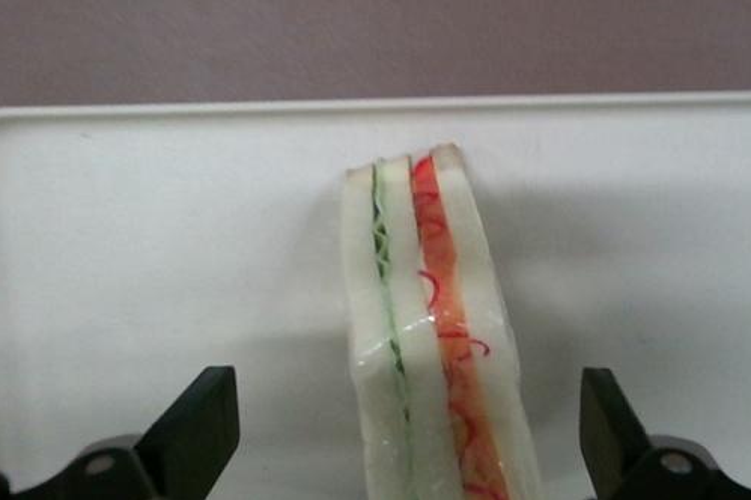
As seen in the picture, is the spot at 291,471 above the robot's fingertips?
No

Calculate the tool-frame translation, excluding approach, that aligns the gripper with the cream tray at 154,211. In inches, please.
Left: 4.2 in / up: 1.3 in

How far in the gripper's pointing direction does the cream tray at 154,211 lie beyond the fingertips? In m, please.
0.073 m

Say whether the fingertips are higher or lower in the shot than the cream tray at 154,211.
Lower

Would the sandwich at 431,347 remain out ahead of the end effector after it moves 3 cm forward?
No

